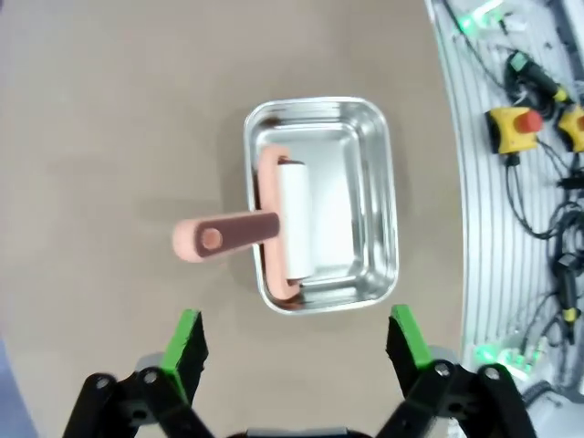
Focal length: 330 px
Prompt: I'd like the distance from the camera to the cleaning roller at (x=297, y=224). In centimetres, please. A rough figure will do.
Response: Approx. 29 cm.

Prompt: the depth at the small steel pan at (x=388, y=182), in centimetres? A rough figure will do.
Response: Approx. 29 cm.

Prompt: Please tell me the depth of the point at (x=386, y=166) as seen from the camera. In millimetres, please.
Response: Approx. 287 mm.

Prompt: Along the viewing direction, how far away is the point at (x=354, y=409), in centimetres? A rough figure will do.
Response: Approx. 36 cm.

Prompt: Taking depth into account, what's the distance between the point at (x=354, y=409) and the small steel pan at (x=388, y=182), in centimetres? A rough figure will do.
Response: Approx. 27 cm.

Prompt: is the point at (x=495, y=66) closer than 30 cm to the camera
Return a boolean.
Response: False

